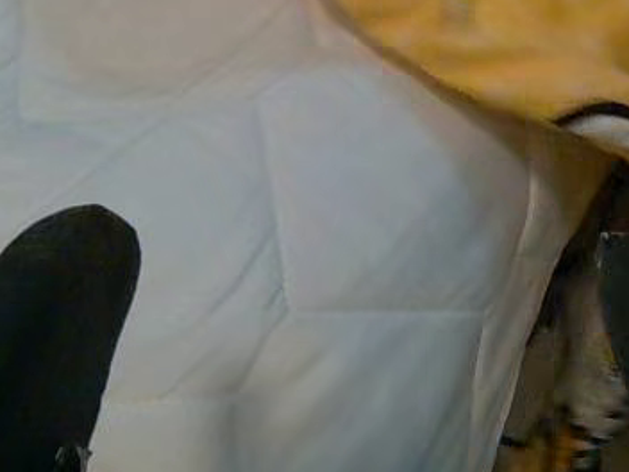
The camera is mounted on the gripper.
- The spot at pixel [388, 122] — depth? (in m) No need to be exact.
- About 0.29 meters.
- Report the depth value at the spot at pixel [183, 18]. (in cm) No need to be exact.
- It's roughly 30 centimeters from the lens.
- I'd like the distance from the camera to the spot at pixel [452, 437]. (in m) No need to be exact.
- Close to 0.28 meters.
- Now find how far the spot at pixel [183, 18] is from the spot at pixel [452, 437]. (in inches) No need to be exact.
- The distance is about 8 inches.
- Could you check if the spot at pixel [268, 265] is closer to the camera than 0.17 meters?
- No.
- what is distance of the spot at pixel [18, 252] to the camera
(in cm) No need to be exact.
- Estimated at 8 centimeters.
